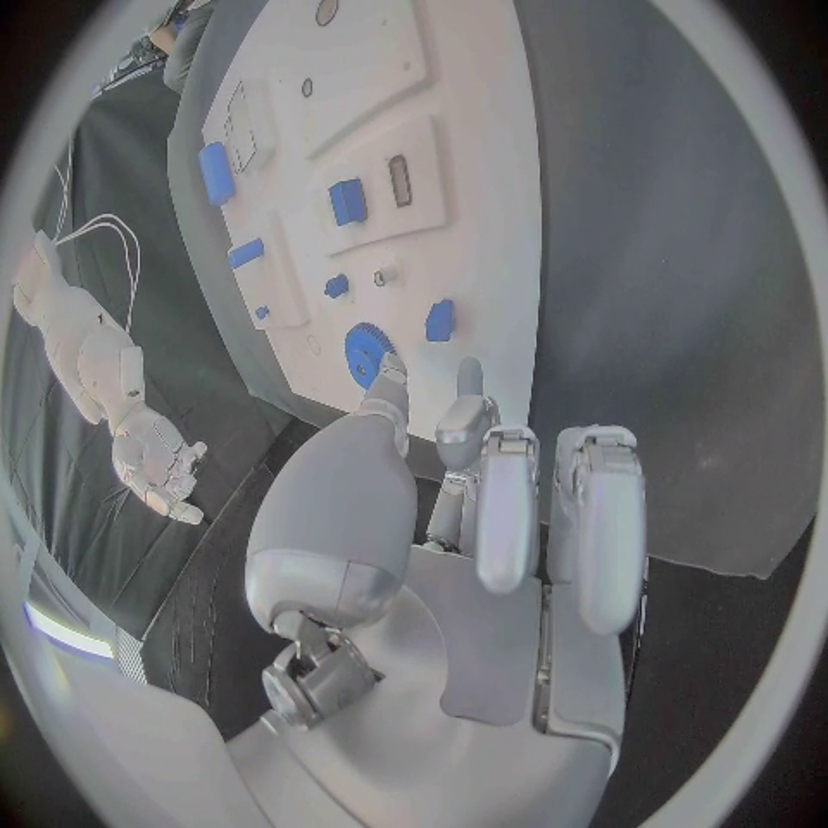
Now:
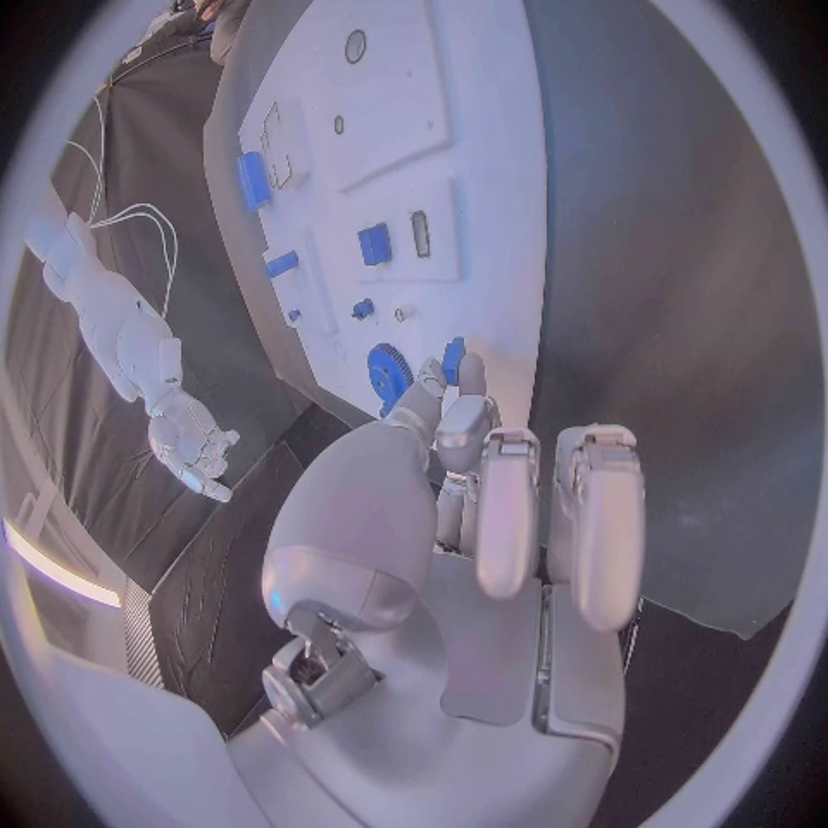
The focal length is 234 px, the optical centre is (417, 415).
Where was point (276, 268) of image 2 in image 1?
[239, 258]
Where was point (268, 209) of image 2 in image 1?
[232, 202]
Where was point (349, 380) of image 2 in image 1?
[325, 377]
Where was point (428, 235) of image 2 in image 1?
[409, 180]
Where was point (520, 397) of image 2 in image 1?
[522, 353]
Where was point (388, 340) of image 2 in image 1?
[367, 318]
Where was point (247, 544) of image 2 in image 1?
[233, 575]
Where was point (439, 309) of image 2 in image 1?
[423, 266]
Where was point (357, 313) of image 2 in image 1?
[331, 291]
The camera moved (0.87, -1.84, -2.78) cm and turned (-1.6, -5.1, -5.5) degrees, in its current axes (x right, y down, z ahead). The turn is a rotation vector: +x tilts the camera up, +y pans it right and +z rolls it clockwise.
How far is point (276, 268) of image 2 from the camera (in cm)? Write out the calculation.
Same point in image 1: (239, 258)
Lens distortion: too large to triangulate
Depth ≈ 21.7 cm
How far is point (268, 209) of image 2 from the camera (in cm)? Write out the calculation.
Same point in image 1: (232, 202)
Lens distortion: too large to triangulate
Depth ≈ 24.3 cm
